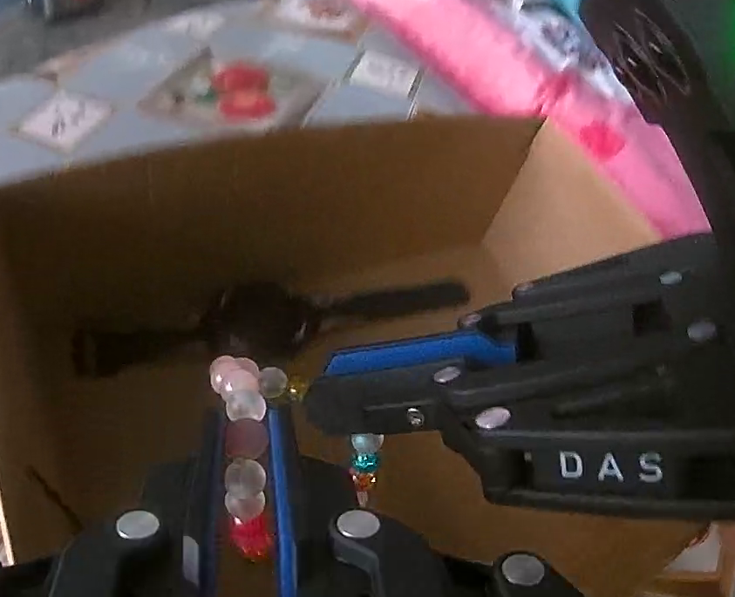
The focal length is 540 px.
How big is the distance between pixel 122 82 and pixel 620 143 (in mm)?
469

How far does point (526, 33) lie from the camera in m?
0.596

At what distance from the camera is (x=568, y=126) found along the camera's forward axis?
0.487m

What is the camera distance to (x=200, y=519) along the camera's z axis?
0.254ft

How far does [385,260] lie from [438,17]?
1.298 feet

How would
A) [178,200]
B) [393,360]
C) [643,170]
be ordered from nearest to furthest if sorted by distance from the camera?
[393,360]
[178,200]
[643,170]

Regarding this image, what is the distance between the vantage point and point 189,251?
25.5 centimetres

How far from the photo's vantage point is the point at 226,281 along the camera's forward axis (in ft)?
0.938

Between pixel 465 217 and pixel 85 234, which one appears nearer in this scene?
pixel 85 234

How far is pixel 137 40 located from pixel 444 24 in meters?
0.347

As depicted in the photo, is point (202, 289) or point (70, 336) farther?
point (202, 289)

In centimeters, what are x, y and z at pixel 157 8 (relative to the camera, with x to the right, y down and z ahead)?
(-63.6, -95.4, 145.7)

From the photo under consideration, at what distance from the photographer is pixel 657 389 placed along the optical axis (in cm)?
8.6

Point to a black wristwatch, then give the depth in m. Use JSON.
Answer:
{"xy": [271, 318], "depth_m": 0.280}

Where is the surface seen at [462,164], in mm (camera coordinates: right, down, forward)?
(57, -77, 302)

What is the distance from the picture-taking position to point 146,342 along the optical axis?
260 mm

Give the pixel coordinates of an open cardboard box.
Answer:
[36,349]

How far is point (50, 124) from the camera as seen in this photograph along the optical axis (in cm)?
34.6

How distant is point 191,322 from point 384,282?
0.121m
